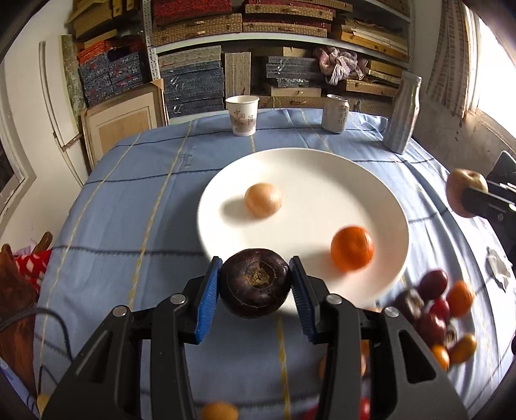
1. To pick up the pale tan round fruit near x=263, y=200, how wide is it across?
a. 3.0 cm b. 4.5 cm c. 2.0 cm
b. 4.5 cm
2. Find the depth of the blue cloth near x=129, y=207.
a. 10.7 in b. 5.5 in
a. 10.7 in
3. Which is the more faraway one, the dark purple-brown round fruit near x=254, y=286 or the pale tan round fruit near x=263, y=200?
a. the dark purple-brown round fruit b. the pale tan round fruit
b. the pale tan round fruit
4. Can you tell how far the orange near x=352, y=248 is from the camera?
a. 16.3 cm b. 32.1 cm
a. 16.3 cm
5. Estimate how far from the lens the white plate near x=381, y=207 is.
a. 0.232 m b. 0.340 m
a. 0.232 m
